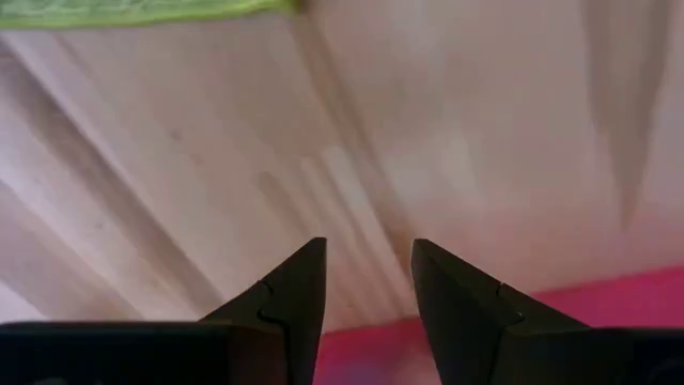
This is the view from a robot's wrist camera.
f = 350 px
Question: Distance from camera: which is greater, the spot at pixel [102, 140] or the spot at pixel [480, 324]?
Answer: The spot at pixel [102, 140]

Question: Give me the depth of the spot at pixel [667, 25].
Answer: 12.4 centimetres

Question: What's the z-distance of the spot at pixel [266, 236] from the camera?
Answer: 16.0 centimetres

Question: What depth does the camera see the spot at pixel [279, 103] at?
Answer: 13.1 centimetres

